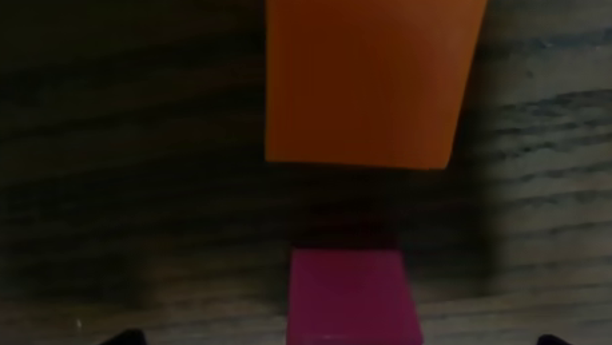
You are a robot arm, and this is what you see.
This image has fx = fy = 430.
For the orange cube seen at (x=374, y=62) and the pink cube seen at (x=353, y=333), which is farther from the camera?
the pink cube

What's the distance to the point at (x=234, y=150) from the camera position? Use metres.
0.089 m

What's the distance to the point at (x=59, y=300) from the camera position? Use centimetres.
10.9 cm

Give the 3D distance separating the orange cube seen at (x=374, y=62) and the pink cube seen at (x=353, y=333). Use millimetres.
51 mm

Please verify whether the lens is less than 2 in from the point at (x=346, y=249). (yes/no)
no

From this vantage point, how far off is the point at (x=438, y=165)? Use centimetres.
6.0 cm

